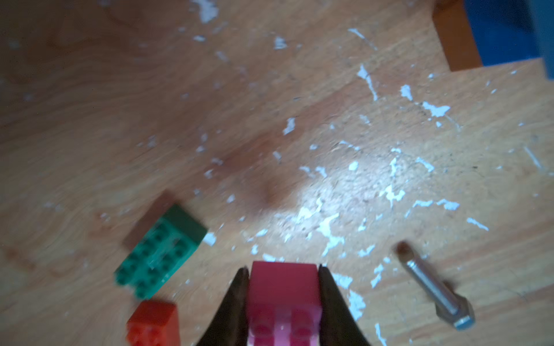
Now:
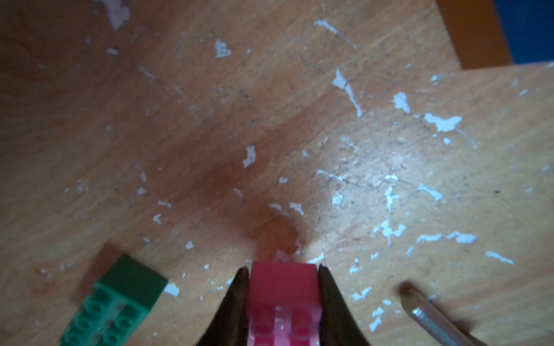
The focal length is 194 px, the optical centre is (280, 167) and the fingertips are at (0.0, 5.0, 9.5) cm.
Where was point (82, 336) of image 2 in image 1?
[140, 264]
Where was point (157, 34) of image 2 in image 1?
[234, 29]
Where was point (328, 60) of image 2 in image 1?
[355, 57]
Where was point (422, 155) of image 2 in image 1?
[420, 134]
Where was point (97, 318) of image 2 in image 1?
[156, 248]
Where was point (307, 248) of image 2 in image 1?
[326, 206]
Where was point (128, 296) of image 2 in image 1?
[183, 232]
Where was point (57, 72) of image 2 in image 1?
[154, 50]
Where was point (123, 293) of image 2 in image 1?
[179, 229]
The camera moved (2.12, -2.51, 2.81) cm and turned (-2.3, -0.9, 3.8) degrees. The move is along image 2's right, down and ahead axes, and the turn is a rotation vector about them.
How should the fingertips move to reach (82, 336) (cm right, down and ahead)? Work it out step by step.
In image 1: (140, 264)
Lens distortion: small
Without the rotation = (140, 264) rotated by (2.3, 0.9, -3.8) degrees = (154, 262)
Disparity in y = 262 - 336 = -74 px
Pixels from centre = 262 - 167 = 95 px
Depth = (focal length * move down - pixels from centre * move ahead) / disparity = (194 * (-2.51) - 95 * 2.81) / (-74) = (-486.94 - 266.95) / (-74) = -753.89 / (-74) = 10.2 cm
Right of the camera ~ -10.4 cm
Down from the camera ~ 8.3 cm
From the fingertips = (right, down, depth) - fingertips = (-10.4, 8.3, 10.2) - (0.0, 5.0, 9.5) = (-10.4, 3.3, 0.7) cm
Between the fingers? no
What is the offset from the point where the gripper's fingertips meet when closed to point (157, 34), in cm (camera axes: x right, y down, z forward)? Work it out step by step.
In image 1: (234, 29)
Lens distortion: small
Without the rotation = (234, 29) rotated by (2.3, 0.9, -3.8) degrees = (226, 21)
Disparity in x = 226 - 157 = 69 px
Pixels from centre = 226 - 280 = -54 px
Depth = (focal length * move right - pixels from centre * move ahead) / disparity = (194 * 2.12 - (-54) * 2.81) / 69 = (411.28 - (-151.74)) / 69 = 563.02 / 69 = 8.2 cm
Right of the camera ~ -5.2 cm
Down from the camera ~ -5.2 cm
From the fingertips = (right, down, depth) - fingertips = (-5.2, -5.2, 8.2) - (0.0, 5.0, 9.5) = (-5.2, -10.2, -1.3) cm
Between the fingers? no
